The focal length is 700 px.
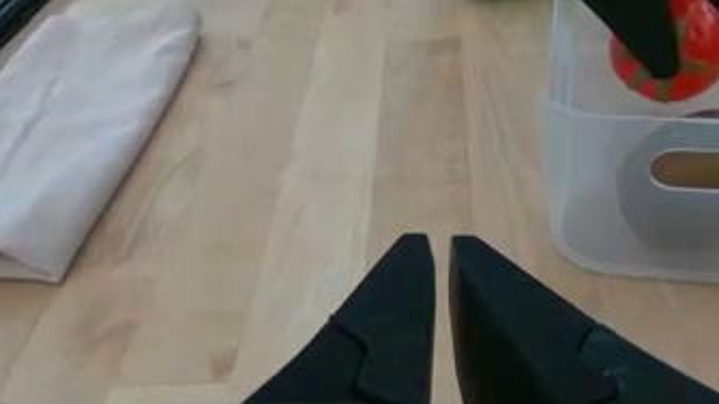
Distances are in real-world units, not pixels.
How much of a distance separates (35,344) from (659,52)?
29.8 cm

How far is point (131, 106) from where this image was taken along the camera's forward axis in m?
0.409

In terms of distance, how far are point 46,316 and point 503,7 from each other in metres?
0.327

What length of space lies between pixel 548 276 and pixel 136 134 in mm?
236

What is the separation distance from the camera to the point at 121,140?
383 millimetres

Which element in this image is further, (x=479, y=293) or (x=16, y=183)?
(x=16, y=183)

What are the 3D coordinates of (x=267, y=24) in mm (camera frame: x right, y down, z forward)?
(-65, -125, 486)

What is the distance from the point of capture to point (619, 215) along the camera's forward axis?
0.847 ft

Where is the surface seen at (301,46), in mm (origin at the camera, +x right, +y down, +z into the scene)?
(-38, -103, 457)

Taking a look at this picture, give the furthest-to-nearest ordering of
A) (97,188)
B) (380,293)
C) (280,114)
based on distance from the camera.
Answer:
1. (280,114)
2. (97,188)
3. (380,293)

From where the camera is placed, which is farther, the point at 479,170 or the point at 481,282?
the point at 479,170

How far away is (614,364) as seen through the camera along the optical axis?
0.066 metres

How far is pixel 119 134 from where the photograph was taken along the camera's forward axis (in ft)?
1.267

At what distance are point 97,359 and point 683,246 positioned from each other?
0.765ft

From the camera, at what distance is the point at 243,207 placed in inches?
13.45

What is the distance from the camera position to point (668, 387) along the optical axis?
6.1cm

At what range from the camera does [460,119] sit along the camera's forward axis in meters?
0.367

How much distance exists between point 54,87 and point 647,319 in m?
0.367

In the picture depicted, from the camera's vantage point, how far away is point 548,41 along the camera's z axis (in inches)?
16.24

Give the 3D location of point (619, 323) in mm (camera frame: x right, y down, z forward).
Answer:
(96, 45, 258)

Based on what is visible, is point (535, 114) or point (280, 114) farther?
point (280, 114)

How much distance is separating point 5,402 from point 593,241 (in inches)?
9.30

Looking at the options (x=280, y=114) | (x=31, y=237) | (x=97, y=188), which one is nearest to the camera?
(x=31, y=237)
